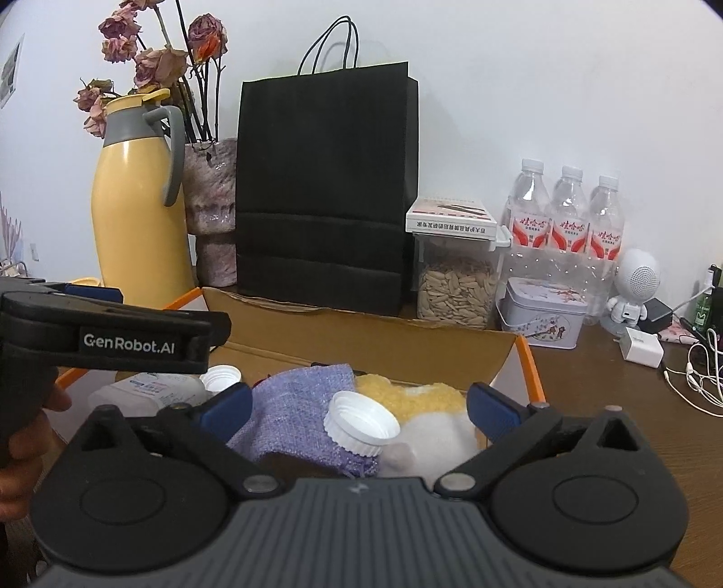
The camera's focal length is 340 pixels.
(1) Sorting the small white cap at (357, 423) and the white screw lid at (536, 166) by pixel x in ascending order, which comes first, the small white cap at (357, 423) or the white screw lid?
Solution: the small white cap
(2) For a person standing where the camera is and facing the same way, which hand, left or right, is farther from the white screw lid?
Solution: left
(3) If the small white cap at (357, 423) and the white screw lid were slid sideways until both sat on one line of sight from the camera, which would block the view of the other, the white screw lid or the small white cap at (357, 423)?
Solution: the small white cap
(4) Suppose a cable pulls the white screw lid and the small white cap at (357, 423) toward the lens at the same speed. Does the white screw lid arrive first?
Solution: no
